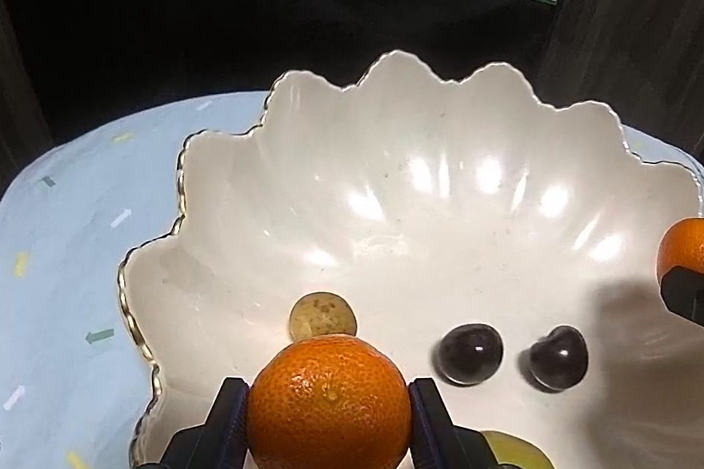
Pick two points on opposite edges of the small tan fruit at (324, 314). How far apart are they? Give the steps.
True size ≈ 2.6 cm
Endpoints: (288, 319), (352, 311)
Apparent size = √((352 - 288)² + (319 - 311)²) = 64 px
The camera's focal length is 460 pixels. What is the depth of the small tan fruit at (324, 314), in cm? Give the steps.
Depth = focal length × true size / apparent size = 460 × 2.6 / 64 = 18.7 cm
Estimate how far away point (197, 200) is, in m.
0.170
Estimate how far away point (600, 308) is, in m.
0.216
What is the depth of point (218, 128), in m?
0.284
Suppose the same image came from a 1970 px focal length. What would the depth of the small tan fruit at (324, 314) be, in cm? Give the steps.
Depth = focal length × true size / apparent size = 1970 × 2.6 / 64 = 80.0 cm
